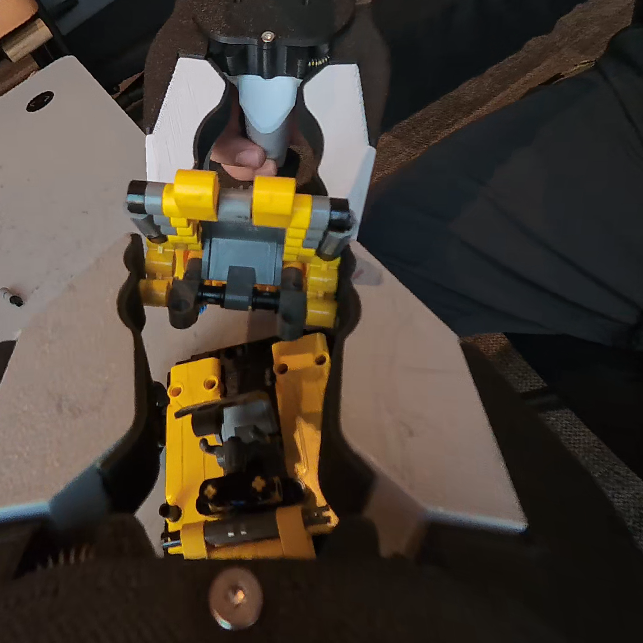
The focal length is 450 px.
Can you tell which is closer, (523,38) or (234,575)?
(234,575)

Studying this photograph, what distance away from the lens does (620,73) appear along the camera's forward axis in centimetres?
38.9

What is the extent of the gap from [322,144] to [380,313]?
10.4cm

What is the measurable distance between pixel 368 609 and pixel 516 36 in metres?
0.41

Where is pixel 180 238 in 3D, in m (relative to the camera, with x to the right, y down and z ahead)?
(-0.039, -0.022, 0.115)

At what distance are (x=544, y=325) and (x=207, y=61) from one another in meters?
0.36

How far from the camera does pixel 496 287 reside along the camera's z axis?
1.318ft

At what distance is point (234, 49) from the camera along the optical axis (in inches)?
7.27

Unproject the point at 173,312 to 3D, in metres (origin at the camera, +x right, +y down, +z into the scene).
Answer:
(-0.042, -0.003, 0.119)

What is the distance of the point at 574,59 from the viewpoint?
126.0 cm

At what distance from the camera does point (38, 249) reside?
311 mm

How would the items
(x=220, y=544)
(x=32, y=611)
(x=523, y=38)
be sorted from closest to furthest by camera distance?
1. (x=32, y=611)
2. (x=220, y=544)
3. (x=523, y=38)

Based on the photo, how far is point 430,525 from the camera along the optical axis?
68 millimetres

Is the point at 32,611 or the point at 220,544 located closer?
the point at 32,611

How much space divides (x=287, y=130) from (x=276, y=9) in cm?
5.7

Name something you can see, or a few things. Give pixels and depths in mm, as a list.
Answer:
- yellow-and-grey brick model (241,356): 183 mm

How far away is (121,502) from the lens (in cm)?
6.9

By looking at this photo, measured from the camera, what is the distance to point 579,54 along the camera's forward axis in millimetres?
1262
